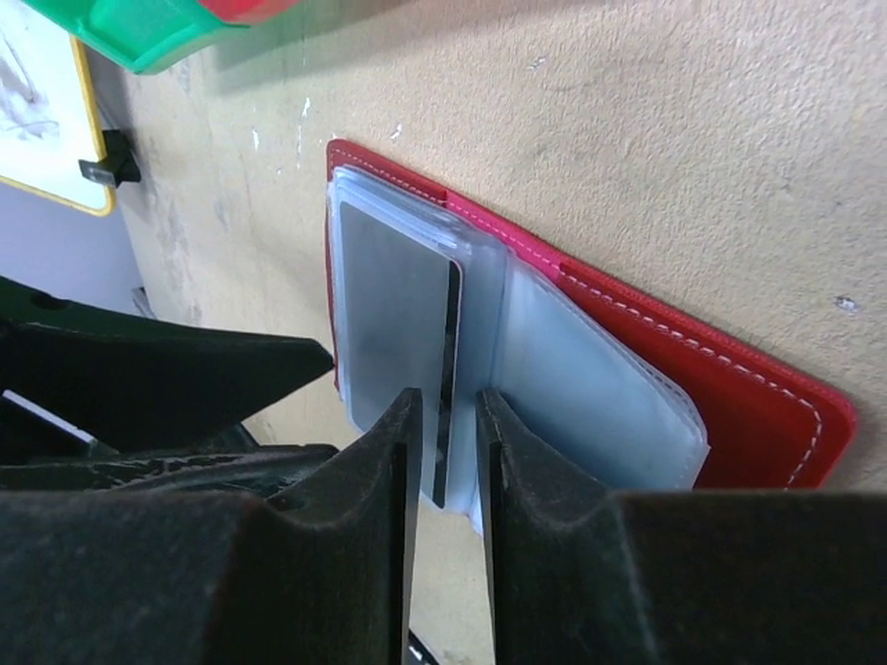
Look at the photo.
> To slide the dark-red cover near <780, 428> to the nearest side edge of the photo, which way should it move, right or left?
right
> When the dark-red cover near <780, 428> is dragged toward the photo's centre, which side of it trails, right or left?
right
